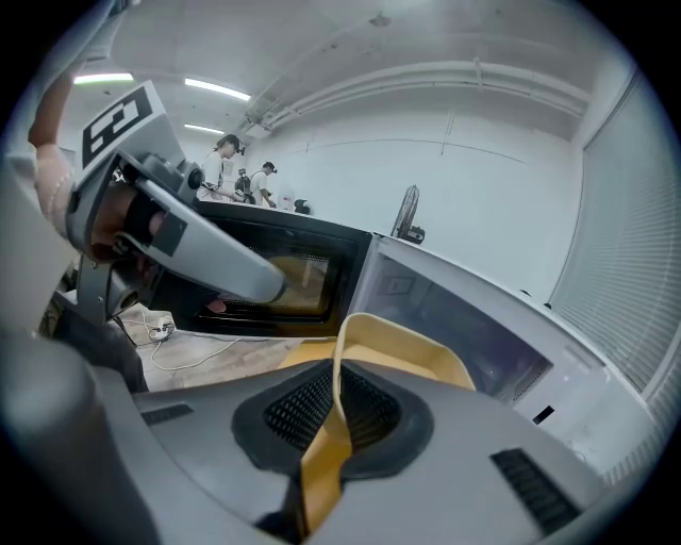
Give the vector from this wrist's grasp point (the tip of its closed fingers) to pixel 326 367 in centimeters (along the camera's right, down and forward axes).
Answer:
(-0.3, 0.8, -0.8)

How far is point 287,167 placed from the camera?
2.948m

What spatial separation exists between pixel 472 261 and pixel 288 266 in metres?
1.620

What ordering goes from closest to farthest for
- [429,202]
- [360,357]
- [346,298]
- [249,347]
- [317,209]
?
1. [360,357]
2. [346,298]
3. [249,347]
4. [429,202]
5. [317,209]

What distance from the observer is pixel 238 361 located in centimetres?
85.7

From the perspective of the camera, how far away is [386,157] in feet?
5.469

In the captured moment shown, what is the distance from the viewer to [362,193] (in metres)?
1.937

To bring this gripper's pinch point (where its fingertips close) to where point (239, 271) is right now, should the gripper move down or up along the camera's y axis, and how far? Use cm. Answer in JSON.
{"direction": "up", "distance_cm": 5.5}

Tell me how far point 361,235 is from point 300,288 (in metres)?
0.143

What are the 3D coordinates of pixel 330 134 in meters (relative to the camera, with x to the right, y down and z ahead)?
(-0.169, -2.376, 2.181)

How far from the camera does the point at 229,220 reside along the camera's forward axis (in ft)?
0.625

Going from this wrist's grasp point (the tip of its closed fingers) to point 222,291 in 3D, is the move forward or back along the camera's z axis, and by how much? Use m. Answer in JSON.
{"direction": "back", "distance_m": 0.031}

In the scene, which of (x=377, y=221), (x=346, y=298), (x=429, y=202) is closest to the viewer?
(x=346, y=298)

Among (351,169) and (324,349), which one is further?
(351,169)

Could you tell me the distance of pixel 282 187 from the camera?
3084mm

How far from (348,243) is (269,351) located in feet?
3.617

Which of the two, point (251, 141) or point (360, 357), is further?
point (251, 141)

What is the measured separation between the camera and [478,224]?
116.8 cm

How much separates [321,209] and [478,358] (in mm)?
2551

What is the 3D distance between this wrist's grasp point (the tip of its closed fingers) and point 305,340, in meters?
0.253

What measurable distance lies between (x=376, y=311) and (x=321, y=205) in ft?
7.842

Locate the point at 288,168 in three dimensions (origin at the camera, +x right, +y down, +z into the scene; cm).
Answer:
(-107.8, -224.9, 291.3)

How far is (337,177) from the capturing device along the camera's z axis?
7.102 feet

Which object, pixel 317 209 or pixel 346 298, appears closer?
pixel 346 298

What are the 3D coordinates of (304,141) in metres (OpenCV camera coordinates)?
(-0.699, -2.659, 2.575)

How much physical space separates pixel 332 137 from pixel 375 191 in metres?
1.388

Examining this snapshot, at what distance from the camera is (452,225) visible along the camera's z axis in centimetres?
132.2
